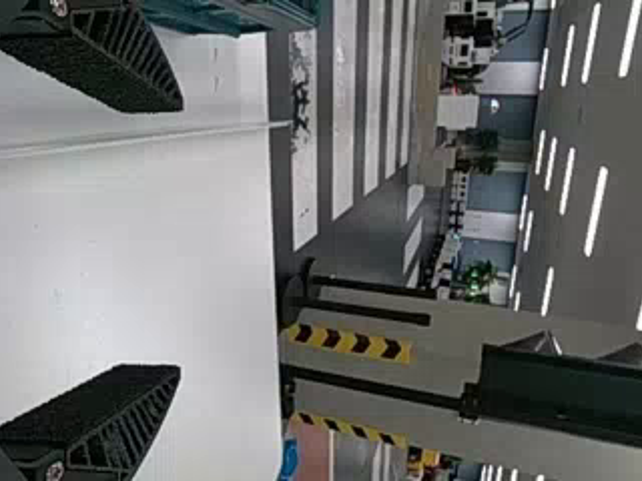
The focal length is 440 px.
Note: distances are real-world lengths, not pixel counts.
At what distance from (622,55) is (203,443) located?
6.819 metres

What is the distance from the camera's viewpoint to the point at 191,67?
514mm

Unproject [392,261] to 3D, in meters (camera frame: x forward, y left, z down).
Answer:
(6.127, -1.014, 0.298)

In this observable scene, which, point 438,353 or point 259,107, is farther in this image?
point 438,353

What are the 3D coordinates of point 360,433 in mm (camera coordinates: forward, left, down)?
(2835, -259, 1269)

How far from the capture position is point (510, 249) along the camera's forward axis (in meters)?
15.115

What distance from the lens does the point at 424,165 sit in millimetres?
6727

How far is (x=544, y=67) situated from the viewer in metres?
12.994

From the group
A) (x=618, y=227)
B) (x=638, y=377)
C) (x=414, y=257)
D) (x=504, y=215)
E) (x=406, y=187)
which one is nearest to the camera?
(x=638, y=377)

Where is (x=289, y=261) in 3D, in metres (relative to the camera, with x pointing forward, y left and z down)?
(2.779, 0.192, 0.133)

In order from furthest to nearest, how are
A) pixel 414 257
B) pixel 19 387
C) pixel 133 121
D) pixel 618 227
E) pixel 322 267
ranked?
1. pixel 414 257
2. pixel 618 227
3. pixel 322 267
4. pixel 133 121
5. pixel 19 387

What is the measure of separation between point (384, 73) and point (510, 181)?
469.07 inches

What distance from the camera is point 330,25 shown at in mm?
2935

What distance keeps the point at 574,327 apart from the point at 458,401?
160.1 centimetres

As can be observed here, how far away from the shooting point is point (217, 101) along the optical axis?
1.866 feet

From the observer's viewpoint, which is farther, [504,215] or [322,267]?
[504,215]

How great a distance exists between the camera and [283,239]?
2653 millimetres

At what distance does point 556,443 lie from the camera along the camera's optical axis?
2.358 metres

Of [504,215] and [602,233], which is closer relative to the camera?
[602,233]

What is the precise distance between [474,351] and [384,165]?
2882 millimetres

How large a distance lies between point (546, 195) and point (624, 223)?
568.9 centimetres

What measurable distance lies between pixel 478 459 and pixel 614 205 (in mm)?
4075

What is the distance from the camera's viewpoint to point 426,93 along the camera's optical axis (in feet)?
22.490
